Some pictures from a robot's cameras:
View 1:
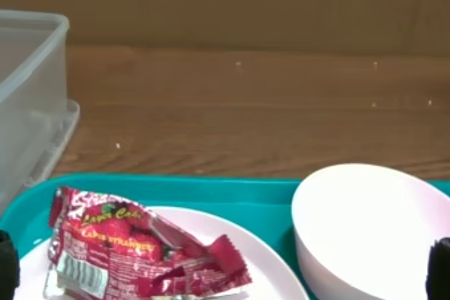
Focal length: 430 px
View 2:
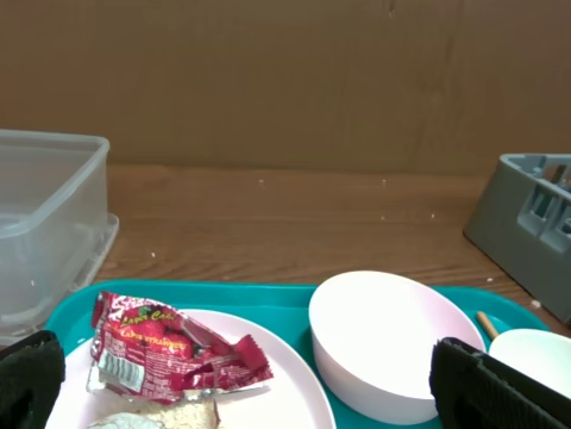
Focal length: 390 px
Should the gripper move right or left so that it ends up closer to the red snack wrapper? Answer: Left
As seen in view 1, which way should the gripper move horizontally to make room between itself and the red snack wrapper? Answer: Right
